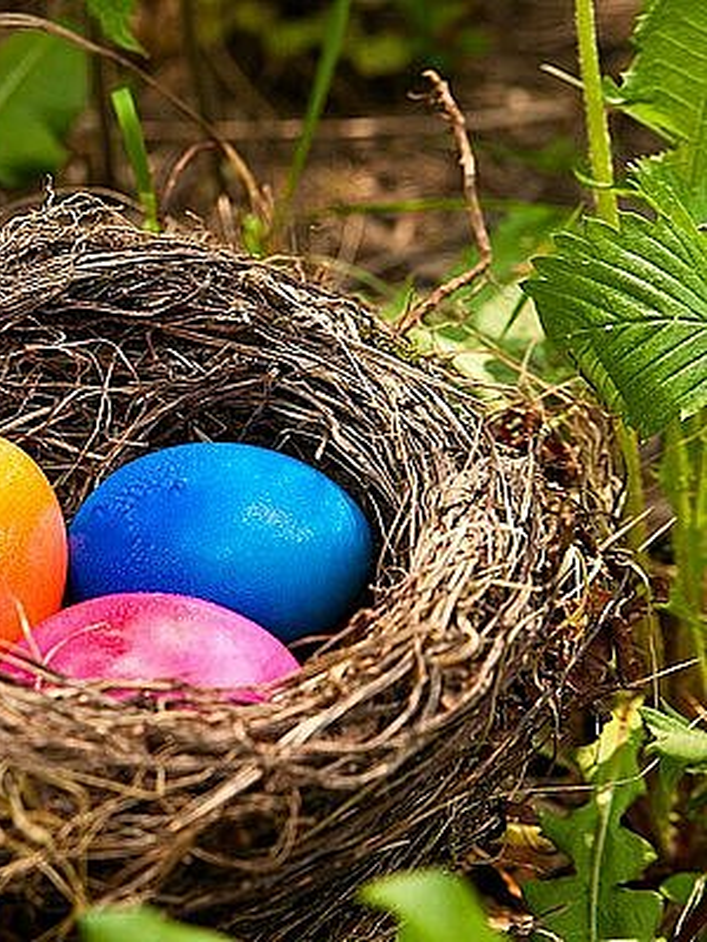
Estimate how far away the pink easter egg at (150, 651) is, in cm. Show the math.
Endpoints: (24, 640), (298, 664)
True size ≈ 4.7 cm
Apparent size = √((298 − 24)² + (664 − 640)²) = 275 px
Focal length ≈ 4640 px
Depth = focal length × true size / apparent size = 4640 × 4.7 / 275 = 79.3 cm
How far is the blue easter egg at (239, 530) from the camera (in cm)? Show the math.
Endpoints: (77, 509), (371, 566)
True size ≈ 5.3 cm
Apparent size = √((371 − 77)² + (566 − 509)²) = 299 px
Depth = focal length × true size / apparent size = 4640 × 5.3 / 299 = 82.2 cm
